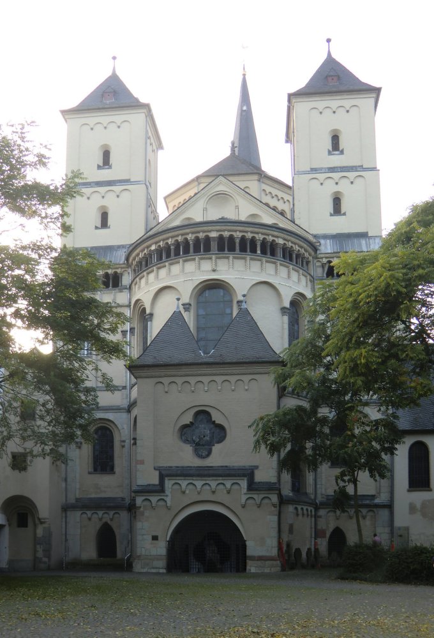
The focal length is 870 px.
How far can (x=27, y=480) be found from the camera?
40562 mm

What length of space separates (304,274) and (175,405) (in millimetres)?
11813

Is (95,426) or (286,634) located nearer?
(286,634)

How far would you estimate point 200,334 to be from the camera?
41.4 metres

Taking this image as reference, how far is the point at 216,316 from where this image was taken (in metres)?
41.5

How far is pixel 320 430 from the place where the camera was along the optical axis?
103 feet

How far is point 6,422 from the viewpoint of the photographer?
27.7 meters

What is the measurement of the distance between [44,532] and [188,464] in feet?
33.3

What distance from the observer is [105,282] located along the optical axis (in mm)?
46375

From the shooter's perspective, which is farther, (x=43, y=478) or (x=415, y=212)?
(x=43, y=478)

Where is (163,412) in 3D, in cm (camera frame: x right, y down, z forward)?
(-217, 377, 3522)

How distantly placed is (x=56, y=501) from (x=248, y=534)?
508 inches

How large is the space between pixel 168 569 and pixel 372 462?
8.88 m

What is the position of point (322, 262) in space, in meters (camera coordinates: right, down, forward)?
(5.48, -2.93, 45.34)

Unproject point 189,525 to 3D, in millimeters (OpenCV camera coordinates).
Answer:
(-1051, 8002, 33875)

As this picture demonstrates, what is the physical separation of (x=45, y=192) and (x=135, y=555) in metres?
14.9

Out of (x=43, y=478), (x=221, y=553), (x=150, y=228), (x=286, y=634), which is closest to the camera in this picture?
(x=286, y=634)

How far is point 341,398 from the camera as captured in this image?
3155 cm

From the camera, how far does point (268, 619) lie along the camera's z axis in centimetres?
1756

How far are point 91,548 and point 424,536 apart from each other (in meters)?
15.8

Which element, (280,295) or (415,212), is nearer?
(415,212)

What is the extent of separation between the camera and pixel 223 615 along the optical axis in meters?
18.1

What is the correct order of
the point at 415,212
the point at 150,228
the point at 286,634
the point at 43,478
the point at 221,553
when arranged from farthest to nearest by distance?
the point at 150,228, the point at 43,478, the point at 221,553, the point at 415,212, the point at 286,634
